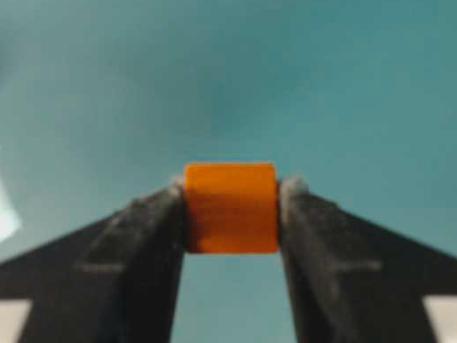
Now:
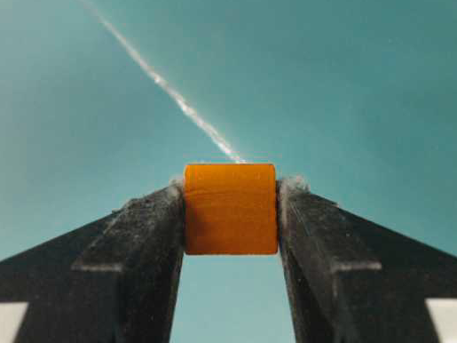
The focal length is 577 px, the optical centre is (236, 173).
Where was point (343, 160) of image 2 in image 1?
out of view
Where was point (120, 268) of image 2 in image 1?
on the gripper
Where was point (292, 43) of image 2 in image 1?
out of view
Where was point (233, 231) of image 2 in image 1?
moved
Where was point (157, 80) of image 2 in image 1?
out of view
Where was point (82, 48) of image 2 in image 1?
out of view
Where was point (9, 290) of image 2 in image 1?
on the gripper
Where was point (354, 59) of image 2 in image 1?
out of view
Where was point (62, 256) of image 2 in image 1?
on the gripper
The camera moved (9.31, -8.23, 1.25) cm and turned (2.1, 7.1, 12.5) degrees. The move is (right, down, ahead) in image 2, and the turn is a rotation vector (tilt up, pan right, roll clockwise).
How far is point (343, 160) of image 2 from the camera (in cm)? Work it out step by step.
Same point in image 1: out of view, so can't triangulate
Depth by eye ≈ 31.7 cm
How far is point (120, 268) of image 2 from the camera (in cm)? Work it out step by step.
Same point in image 1: it moves with the camera, so can't triangulate
Depth by eye ≈ 9.2 cm
